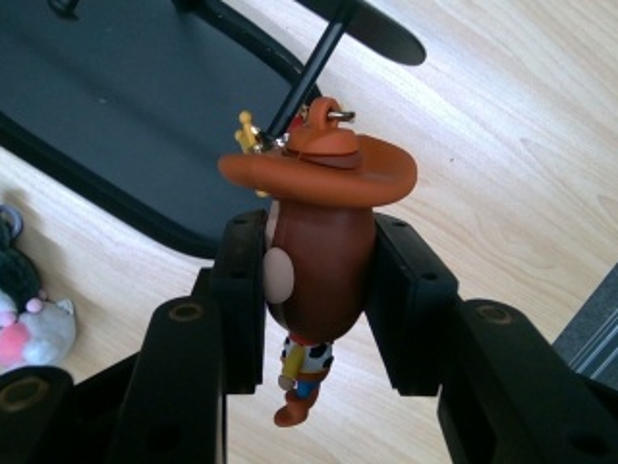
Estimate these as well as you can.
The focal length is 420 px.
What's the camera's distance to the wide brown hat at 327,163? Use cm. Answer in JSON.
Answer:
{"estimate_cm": 8.7}
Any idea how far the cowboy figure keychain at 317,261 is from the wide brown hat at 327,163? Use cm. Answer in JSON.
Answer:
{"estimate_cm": 2.1}
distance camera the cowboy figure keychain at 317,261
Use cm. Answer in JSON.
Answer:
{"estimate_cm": 8.9}
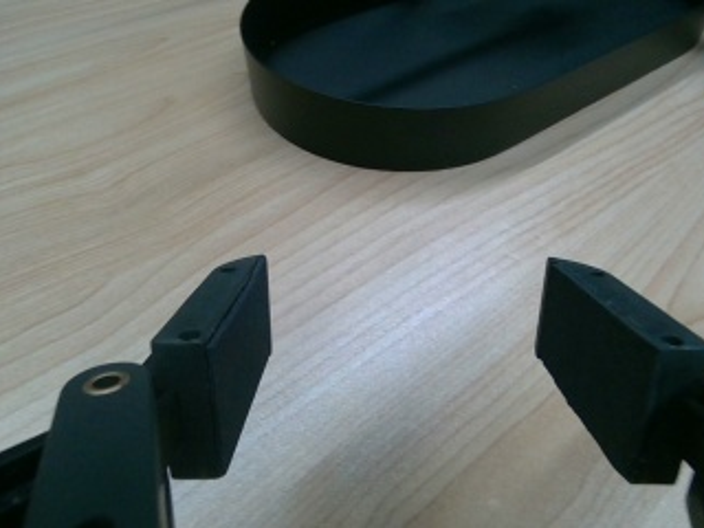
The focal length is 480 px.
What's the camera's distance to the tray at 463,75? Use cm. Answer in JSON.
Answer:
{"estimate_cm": 24.6}
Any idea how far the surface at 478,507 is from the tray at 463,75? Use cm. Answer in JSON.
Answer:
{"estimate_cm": 20.4}
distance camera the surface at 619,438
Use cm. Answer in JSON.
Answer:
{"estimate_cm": 7.5}
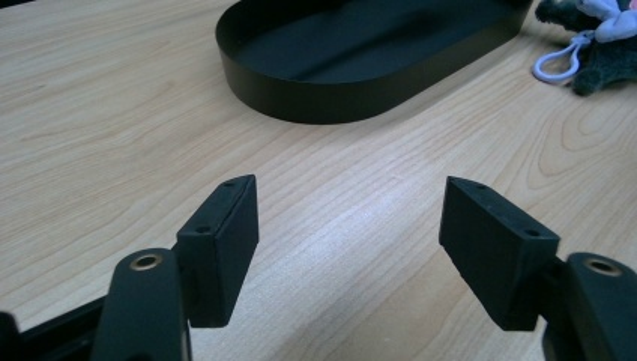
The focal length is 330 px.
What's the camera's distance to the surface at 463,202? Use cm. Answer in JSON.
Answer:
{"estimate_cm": 8.9}
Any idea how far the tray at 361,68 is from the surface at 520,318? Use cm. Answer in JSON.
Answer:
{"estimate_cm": 21.1}
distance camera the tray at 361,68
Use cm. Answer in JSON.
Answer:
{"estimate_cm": 24.7}
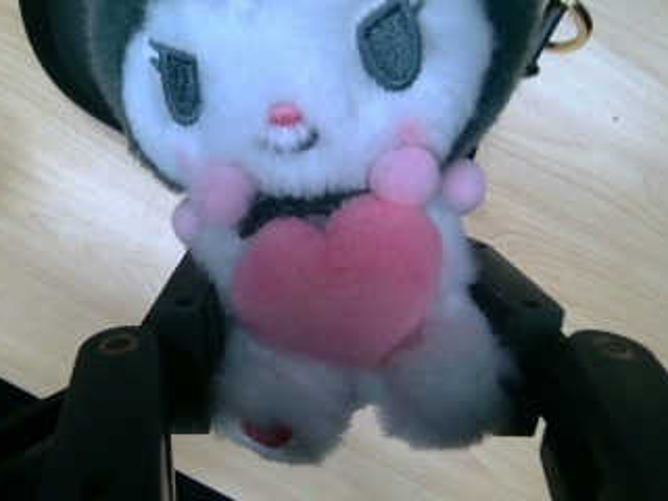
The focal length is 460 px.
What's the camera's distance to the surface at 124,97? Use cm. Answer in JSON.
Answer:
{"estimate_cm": 6.4}
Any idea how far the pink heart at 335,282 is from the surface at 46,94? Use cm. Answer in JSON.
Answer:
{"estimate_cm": 32.7}
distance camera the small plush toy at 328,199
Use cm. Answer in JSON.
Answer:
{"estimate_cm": 6.5}
